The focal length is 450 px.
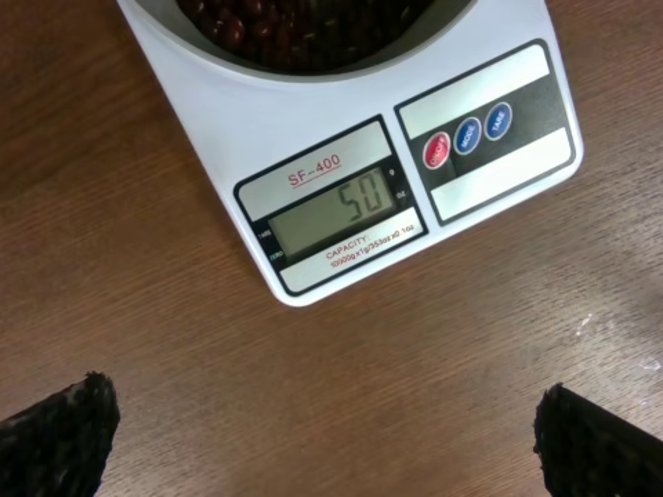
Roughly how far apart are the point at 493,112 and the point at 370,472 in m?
0.18

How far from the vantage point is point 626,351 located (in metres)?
0.23

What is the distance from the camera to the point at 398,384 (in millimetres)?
225

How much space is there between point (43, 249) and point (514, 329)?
22.7 cm

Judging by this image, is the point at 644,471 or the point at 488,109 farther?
the point at 488,109

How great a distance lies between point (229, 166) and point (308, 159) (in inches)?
1.24

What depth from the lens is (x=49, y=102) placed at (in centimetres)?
19.2

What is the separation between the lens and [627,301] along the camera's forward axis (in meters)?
0.23

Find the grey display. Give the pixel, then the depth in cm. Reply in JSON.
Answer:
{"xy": [348, 211], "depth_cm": 19.0}

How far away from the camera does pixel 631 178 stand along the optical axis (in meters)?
0.22

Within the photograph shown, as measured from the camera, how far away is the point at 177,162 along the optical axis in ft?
0.66

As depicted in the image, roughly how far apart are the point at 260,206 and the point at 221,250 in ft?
0.12

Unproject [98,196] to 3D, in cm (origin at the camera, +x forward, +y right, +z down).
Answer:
(19.9, -10.3, -2.3)

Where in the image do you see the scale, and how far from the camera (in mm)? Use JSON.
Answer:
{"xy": [486, 171], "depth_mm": 193}

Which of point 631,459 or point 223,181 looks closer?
point 631,459

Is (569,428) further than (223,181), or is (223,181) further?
(223,181)

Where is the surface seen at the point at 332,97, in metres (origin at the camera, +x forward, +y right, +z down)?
(0.176, 0.000, -0.059)

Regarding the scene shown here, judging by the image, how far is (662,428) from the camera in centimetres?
24.1

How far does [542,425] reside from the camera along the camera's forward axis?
99mm
